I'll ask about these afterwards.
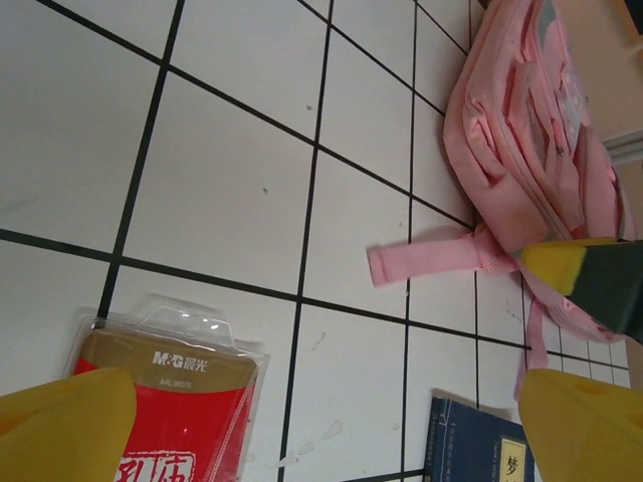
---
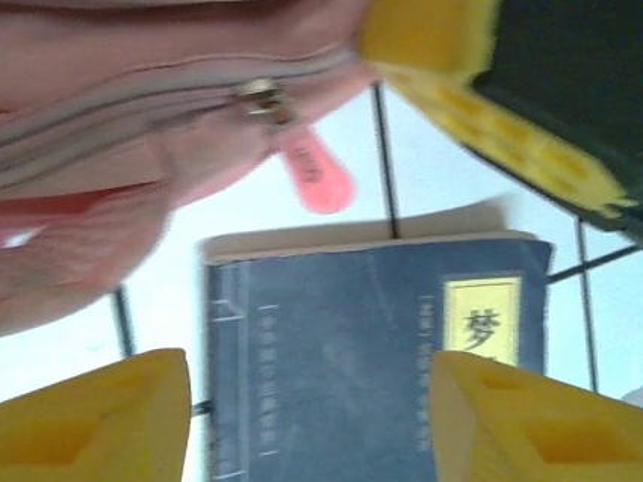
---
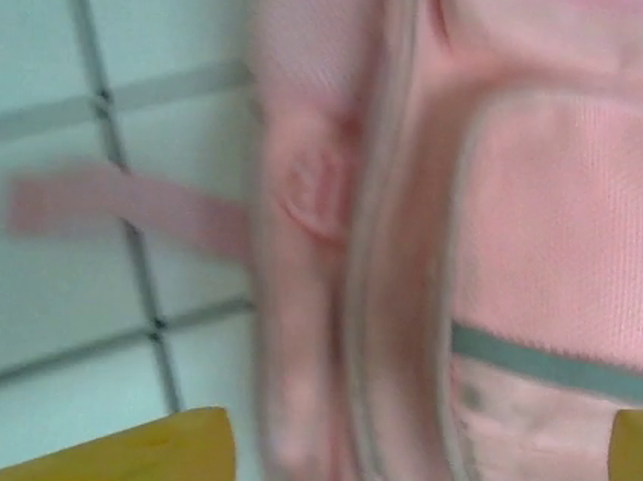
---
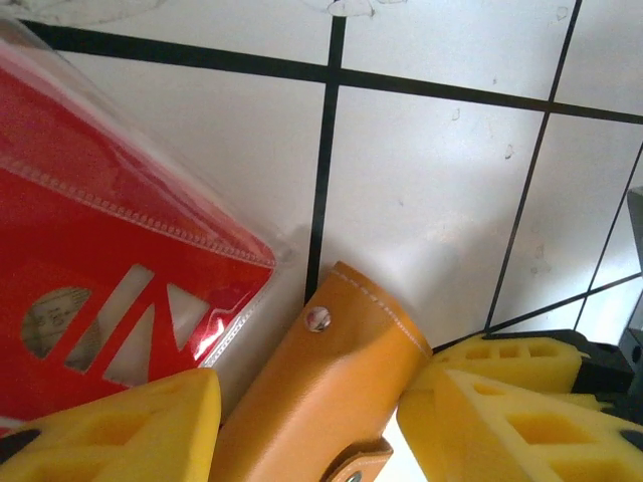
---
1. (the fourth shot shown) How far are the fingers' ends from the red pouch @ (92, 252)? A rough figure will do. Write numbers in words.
Six centimetres.
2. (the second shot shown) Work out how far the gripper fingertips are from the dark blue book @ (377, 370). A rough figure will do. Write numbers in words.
Twelve centimetres.
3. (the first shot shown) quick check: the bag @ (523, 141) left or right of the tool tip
Right.
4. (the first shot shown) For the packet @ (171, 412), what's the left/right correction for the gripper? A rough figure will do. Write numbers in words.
Six centimetres left.
